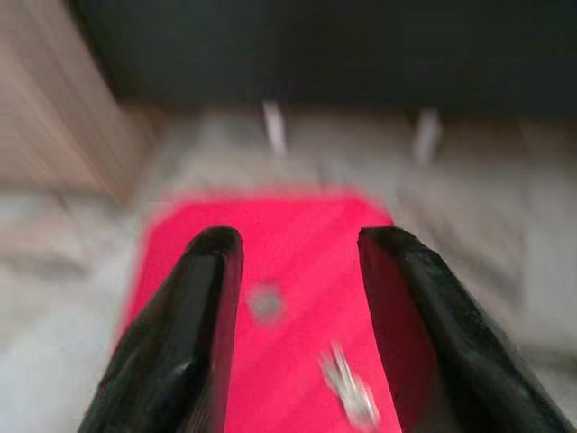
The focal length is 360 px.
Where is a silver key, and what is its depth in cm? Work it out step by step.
Position in the image: (355, 396)
Endpoints: (338, 396), (361, 382)
Size in the image = √((361 - 338)² + (396 - 382)²) = 27 px
Real size ≈ 2.1 cm
Distance = focal length · real size / size in the image = 360 · 2.1 / 27 = 28.0 cm
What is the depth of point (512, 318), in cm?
76.1
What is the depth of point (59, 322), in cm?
79.7
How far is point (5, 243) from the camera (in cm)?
91.8
